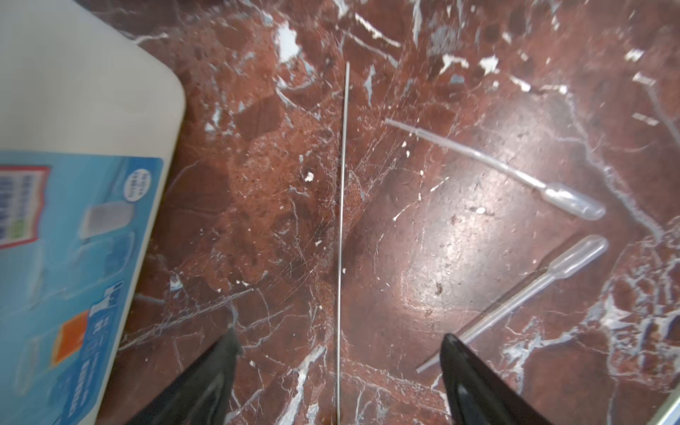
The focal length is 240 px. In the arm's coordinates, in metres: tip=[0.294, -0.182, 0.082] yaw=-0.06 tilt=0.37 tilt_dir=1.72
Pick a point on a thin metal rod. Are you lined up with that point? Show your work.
Thin metal rod: pixel (348, 62)
Where the gripper would land: (344, 278)
Error right in the image ≈ 0.003 m
Error up in the image ≈ 0.131 m
Image right, in the arm's axes = (cos(yaw), sin(yaw)) = (cos(-0.06), sin(-0.06)) = (0.998, -0.060)
Image up, in the arm's axes = (-sin(yaw), cos(yaw)) = (0.060, 0.998)
Move = error right · image right + error up · image up = 0.003 · (0.998, -0.060) + 0.131 · (0.060, 0.998) = (0.011, 0.131) m
New position = tip + move = (0.294, -0.182) + (0.011, 0.131) = (0.305, -0.051) m
Distance to move = √(0.011² + 0.131²) = 0.131 m
Lined up (within 0.02 m)? 0.131 ≥ 0.02, so no
